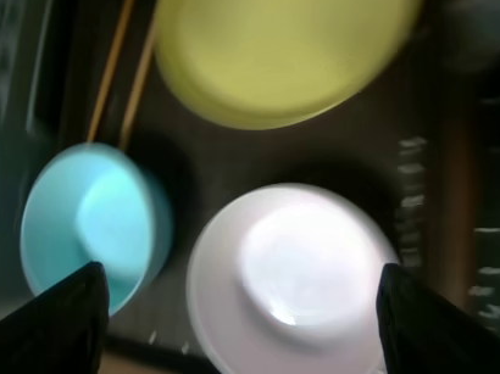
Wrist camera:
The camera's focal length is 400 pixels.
### Relative to the gripper, how far over to the left or right is the beige-white bowl located at (292, 277)? No need to be exact. Spell it out.
right by thirty-five millimetres

### how far forward along the gripper's pointing direction is the beige-white bowl located at (292, 277) relative to the finger tips
No need to be exact. Spell it out.
one hundred thirty-four millimetres

